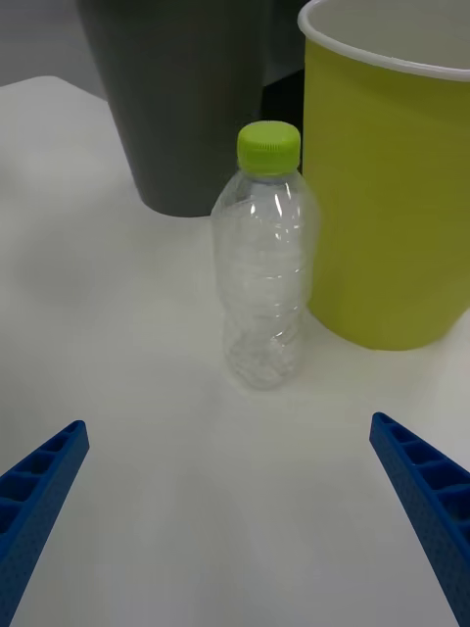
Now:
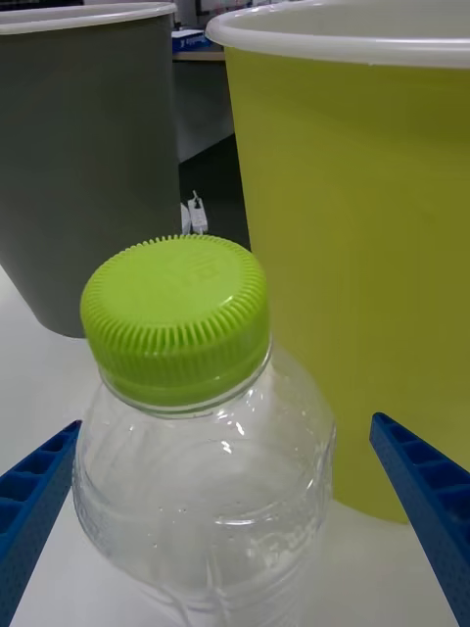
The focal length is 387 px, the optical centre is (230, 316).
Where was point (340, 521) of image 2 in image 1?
[331, 341]
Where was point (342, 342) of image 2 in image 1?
[343, 200]
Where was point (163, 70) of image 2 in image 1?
[265, 16]
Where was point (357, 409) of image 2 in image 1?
[348, 247]
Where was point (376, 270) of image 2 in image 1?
[360, 154]
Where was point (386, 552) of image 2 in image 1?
[355, 359]
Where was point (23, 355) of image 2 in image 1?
[130, 221]
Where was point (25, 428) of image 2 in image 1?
[134, 264]
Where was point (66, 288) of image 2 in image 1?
[170, 174]
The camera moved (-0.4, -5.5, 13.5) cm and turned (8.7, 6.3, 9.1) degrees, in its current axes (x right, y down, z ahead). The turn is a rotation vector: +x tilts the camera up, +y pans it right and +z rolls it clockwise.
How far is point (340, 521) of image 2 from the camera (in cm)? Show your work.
In image 1: (331, 341)
Lens distortion: small
Without the rotation = (331, 341) rotated by (-8.7, -6.3, -9.1) degrees = (295, 387)
Disparity in y = 387 − 521 = -134 px
Pixels from centre = 387 − 316 = 71 px
Depth = (focal length × move down − pixels from centre × move ahead) ÷ disparity = (387 × (-5.5) − 71 × 13.5) ÷ (-134) = (-2128.5 − 958.5) ÷ (-134) = -3087 ÷ (-134) = 23.0 cm
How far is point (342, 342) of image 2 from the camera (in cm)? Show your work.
In image 1: (343, 200)
Lens distortion: small
Without the rotation = (343, 200) rotated by (-8.7, -6.3, -9.1) degrees = (281, 251)
Disparity in y = 251 − 342 = -91 px
Pixels from centre = 251 − 316 = -65 px
Depth = (focal length × move down − pixels from centre × move ahead) ÷ disparity = (387 × (-5.5) − (-65) × 13.5) ÷ (-91) = (-2128.5 − (-877.5)) ÷ (-91) = -1251 ÷ (-91) = 13.7 cm
